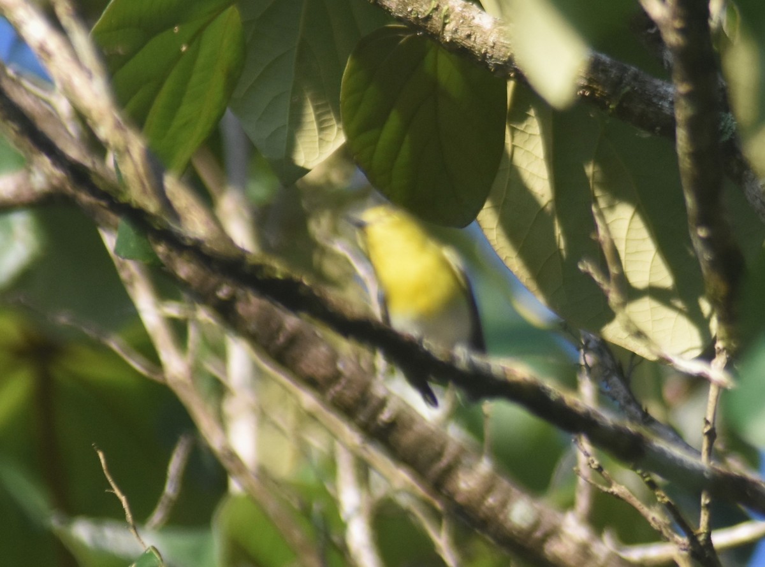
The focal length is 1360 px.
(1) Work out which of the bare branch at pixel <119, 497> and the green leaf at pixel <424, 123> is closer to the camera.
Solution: Should be the green leaf.
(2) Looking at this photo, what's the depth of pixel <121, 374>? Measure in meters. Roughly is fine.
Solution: About 1.01 meters from the camera.
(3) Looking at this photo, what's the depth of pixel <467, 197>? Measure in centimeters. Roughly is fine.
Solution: Approximately 58 centimeters.
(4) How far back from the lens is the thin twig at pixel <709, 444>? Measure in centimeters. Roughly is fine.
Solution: Roughly 56 centimeters from the viewpoint.
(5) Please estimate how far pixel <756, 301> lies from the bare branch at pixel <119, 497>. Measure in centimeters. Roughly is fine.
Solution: I'd say 38 centimeters.
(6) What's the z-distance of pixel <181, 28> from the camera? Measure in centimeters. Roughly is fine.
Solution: It's about 57 centimeters away.
